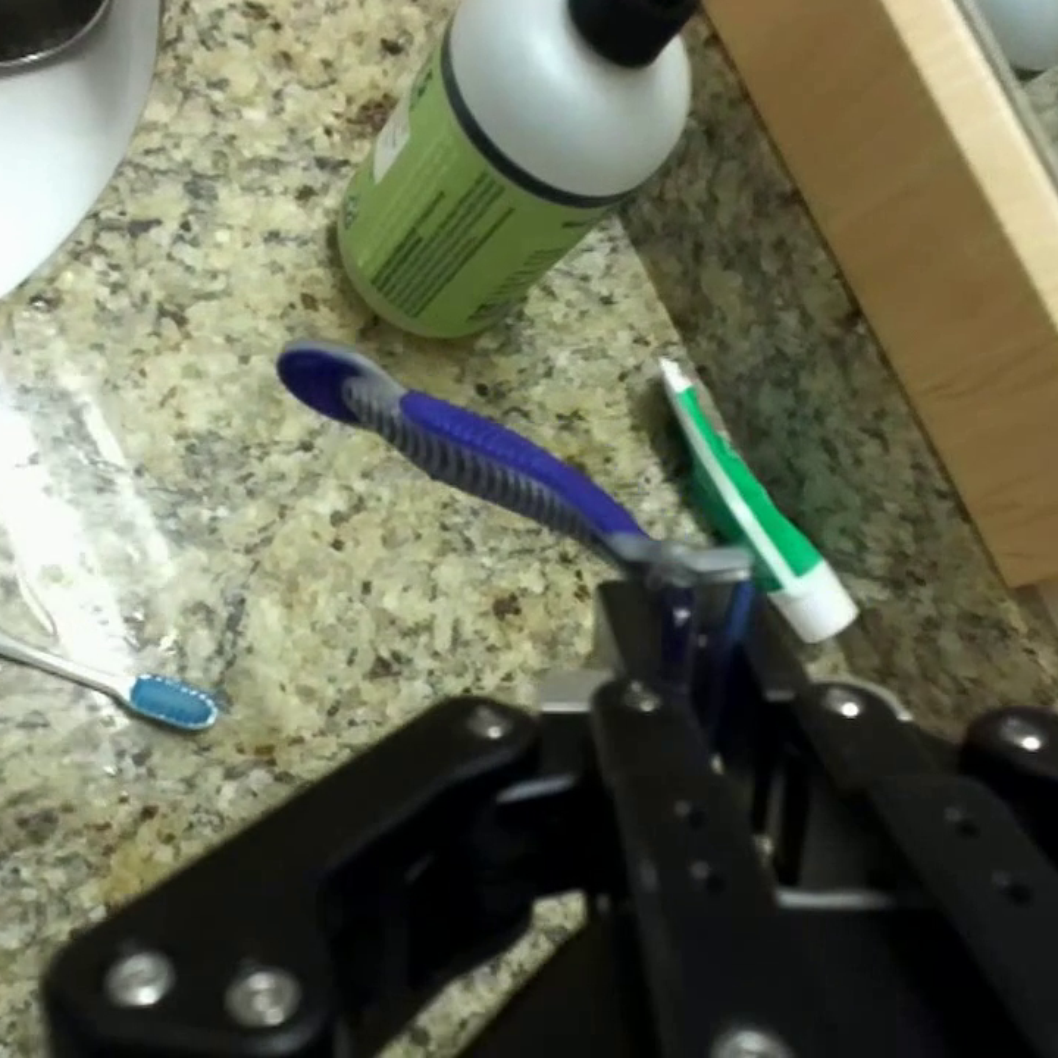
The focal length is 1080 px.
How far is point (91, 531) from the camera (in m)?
0.313
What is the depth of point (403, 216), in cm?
32.7
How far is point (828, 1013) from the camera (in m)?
0.073
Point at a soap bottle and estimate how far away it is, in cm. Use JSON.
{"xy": [538, 115], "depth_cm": 27.0}
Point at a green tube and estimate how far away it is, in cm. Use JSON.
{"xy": [800, 582], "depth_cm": 41.1}
